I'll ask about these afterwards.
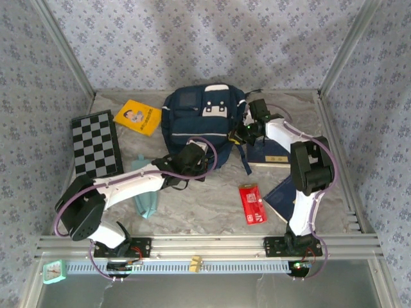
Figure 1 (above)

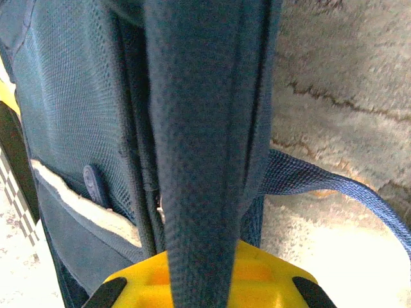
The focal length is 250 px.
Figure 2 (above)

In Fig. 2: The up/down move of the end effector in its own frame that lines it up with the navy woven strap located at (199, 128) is 0.052 metres up.
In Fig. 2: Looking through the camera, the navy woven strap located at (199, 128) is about 0.058 metres away.
